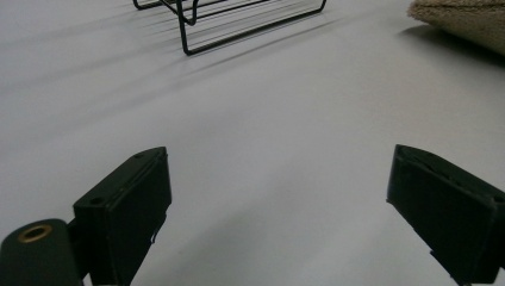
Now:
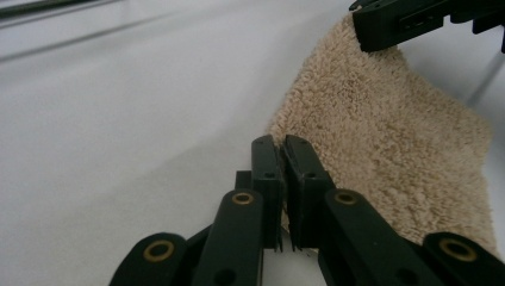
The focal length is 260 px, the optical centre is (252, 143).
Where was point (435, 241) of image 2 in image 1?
on the gripper
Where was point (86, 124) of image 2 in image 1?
[334, 53]
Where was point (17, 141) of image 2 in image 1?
[315, 57]
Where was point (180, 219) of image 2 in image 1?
[387, 80]
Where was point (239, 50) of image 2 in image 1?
[380, 29]
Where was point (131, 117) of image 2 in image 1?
[349, 51]
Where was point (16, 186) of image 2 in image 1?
[323, 68]
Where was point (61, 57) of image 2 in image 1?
[311, 34]
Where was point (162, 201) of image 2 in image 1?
[377, 75]
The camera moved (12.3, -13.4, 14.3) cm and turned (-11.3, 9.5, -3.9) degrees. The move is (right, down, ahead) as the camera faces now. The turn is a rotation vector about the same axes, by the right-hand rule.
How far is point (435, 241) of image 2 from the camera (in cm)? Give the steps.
In image 1: it moves with the camera, so can't triangulate
Depth ≈ 5.6 cm
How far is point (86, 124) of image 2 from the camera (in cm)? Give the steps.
In image 1: (334, 53)
Lens distortion: small
With the camera's turn undone = (334, 53) rotated by (11.3, -9.5, 3.9) degrees = (302, 1)
Parallax in x = 302 − 86 = 216 px
Pixels from centre = 302 − 252 = 50 px
Depth = (focal length × move right − pixels from centre × move ahead) / parallax = (260 × 12.3 − 50 × 14.3) / 216 = (3198 − 715) / 216 = 2483 / 216 = 11.5 cm
